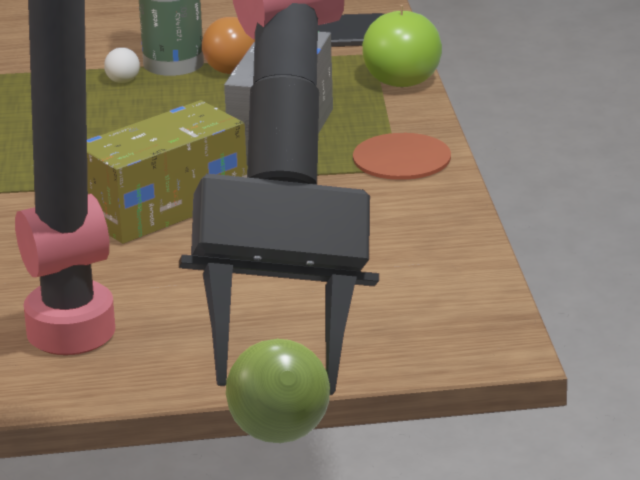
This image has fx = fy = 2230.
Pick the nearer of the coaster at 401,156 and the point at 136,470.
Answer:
The coaster at 401,156.
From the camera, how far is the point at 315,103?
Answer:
About 1.45 m.
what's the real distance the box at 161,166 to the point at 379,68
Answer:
About 0.33 m.
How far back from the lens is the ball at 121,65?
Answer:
About 2.20 m.
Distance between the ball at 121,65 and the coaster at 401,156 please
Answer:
About 0.32 m.
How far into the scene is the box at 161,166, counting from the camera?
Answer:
About 1.92 m.
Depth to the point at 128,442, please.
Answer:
About 1.69 m.
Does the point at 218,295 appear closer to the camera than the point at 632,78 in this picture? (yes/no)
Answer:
Yes.
